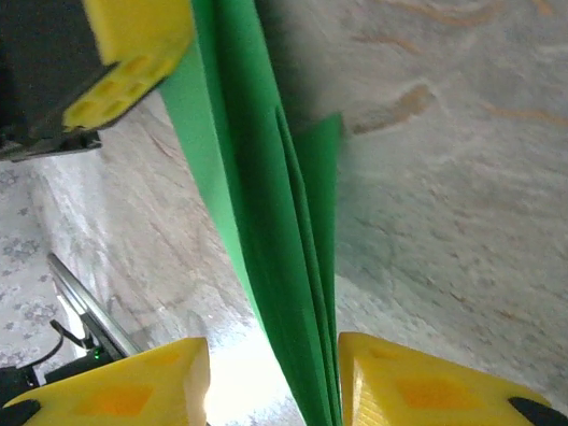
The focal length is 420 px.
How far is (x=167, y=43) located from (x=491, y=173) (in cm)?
10.5

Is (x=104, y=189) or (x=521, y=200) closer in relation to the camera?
(x=521, y=200)

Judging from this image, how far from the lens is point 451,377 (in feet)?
0.24

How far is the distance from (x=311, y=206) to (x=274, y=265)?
0.078 feet

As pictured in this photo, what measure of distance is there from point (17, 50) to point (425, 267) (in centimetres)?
13.4

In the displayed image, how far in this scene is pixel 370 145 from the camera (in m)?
0.11

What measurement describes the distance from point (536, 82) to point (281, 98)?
0.07 m

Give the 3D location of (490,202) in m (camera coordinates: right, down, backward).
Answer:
(0.042, -0.002, -0.088)

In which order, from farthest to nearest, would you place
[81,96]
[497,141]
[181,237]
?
[181,237] > [81,96] > [497,141]

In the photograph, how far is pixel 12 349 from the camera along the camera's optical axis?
65.1cm

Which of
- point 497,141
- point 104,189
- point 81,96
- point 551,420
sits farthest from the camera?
point 104,189

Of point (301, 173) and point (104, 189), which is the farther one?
point (104, 189)

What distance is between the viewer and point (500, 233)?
88 millimetres

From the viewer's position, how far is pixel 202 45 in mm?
130

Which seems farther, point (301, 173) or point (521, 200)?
point (301, 173)

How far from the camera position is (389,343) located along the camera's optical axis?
0.281 ft

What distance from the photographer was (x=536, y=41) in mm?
72

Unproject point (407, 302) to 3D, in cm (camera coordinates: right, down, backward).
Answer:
(3.3, 2.4, -11.3)

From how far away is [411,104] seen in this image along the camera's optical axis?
0.309 feet

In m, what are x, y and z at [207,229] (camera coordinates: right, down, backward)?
(-0.035, 0.008, -0.191)

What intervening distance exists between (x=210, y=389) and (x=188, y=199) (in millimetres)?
123

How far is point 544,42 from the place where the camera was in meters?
0.07

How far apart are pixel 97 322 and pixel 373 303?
0.43 m
